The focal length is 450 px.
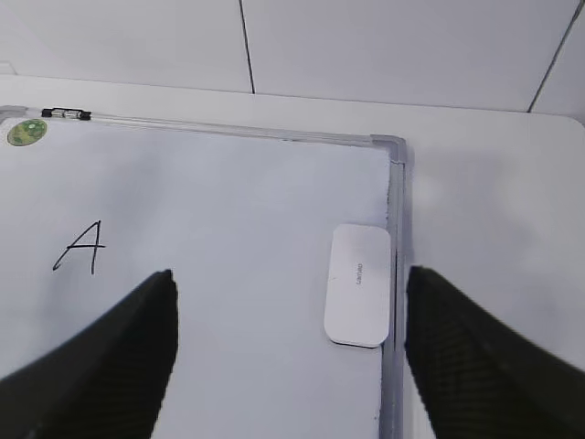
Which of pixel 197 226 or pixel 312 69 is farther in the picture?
pixel 312 69

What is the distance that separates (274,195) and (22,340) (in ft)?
1.011

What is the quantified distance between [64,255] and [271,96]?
13.93 inches

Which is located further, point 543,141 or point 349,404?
point 543,141

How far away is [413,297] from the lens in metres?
0.114

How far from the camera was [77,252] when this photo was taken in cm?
51.9

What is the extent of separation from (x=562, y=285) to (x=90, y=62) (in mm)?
695

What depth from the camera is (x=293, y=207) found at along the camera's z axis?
54.3 centimetres

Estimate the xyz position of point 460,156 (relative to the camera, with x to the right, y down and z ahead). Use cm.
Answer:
(21.5, -6.0, 58.6)

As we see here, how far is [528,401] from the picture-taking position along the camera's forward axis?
65 mm

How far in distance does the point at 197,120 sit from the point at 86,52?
0.657ft

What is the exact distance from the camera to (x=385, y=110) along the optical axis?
0.645m

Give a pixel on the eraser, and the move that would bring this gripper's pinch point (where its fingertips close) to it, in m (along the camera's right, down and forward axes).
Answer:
[357, 284], offset (0.066, 0.058, 0.337)

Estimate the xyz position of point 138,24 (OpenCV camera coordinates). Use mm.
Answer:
(-213, -244, 617)

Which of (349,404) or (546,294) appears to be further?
(546,294)

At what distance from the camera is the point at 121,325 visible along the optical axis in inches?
3.49

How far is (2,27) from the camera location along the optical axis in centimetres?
65.9

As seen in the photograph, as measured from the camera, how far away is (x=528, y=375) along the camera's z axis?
7.2cm
